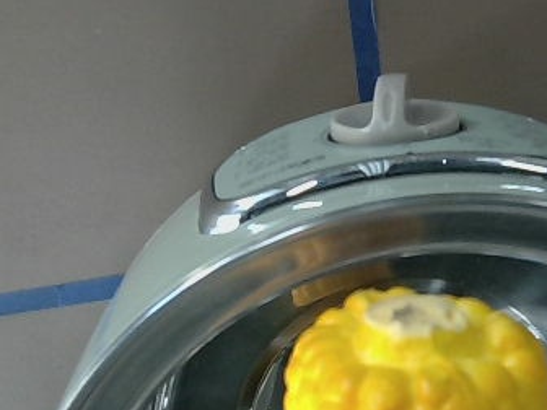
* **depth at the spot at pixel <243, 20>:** 0.302 m
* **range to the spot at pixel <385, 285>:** 0.225 m
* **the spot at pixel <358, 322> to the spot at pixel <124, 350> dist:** 0.070 m
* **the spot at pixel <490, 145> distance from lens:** 0.195 m
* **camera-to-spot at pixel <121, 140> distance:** 0.316 m
